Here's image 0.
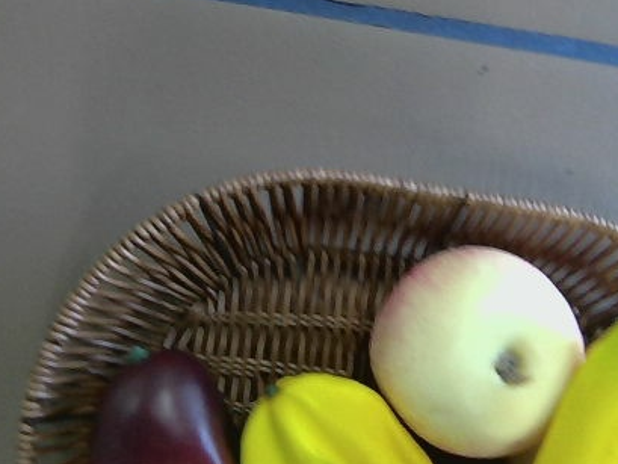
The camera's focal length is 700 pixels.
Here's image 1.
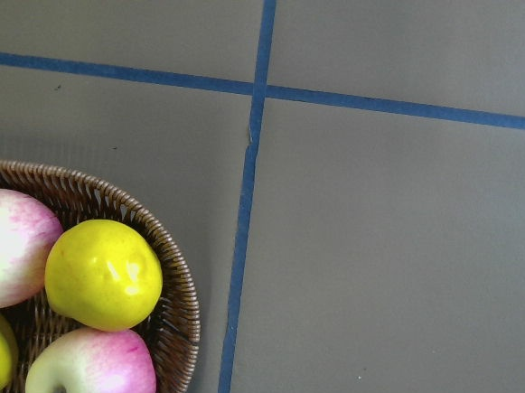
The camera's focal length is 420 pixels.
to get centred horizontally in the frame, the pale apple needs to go right.
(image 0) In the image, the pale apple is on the right.
